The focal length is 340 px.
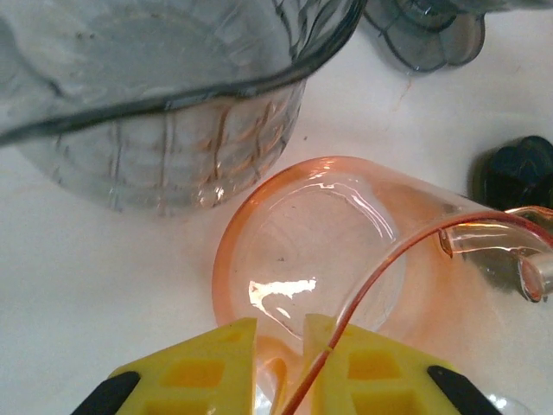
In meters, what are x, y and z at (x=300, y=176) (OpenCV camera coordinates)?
(0.011, -0.014, 0.162)

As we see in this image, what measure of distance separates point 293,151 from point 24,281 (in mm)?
119

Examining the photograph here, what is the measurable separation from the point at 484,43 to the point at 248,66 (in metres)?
0.16

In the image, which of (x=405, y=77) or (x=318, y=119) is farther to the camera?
(x=405, y=77)

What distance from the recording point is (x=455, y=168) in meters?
0.20

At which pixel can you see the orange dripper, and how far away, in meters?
[311, 251], 0.163 meters

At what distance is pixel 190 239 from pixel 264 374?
6.8 cm

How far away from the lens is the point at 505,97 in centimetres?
21.9

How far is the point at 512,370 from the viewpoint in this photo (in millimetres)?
210

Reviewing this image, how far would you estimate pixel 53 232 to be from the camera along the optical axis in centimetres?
12.5

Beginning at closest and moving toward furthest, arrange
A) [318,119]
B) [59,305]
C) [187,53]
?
[59,305], [187,53], [318,119]

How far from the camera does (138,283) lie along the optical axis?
0.443ft

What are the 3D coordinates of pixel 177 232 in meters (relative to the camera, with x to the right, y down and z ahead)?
(-0.041, 0.010, 0.141)

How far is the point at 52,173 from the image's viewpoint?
12.6 centimetres

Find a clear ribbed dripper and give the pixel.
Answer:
[164,95]

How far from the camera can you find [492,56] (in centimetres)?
21.6

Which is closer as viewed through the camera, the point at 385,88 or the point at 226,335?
the point at 226,335

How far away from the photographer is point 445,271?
0.632ft

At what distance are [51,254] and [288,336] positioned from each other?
0.10 metres
